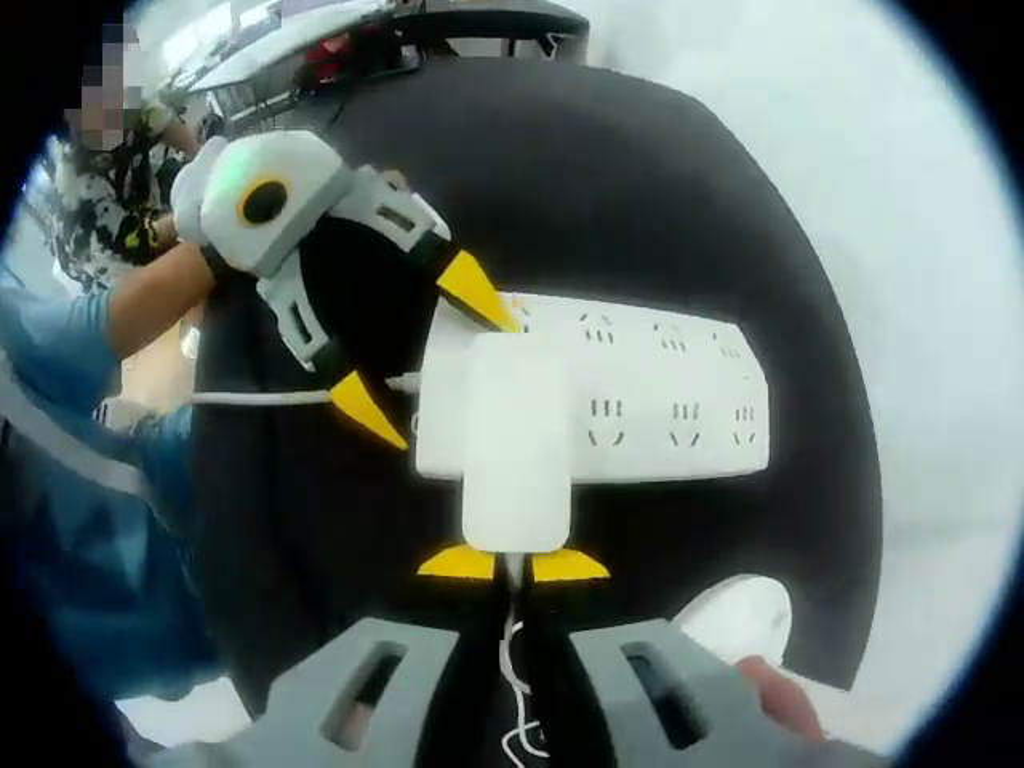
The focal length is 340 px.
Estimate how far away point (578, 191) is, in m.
0.243
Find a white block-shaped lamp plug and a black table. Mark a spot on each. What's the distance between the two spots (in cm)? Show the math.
White block-shaped lamp plug: pixel (512, 431), depth ≈ 9.6 cm
Black table: pixel (639, 176), depth ≈ 26.3 cm
Gap across the image ≈ 24.4 cm
Depth gap = 26.3 - 9.6 = 16.7 cm
Straight-line distance = √(gap across the image² + depth gap²) = √(24.4² + 16.7²) = 29.6 cm
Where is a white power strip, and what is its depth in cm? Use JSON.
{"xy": [671, 399], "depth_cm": 16.3}
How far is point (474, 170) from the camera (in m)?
0.238
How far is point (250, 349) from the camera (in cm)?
17.4
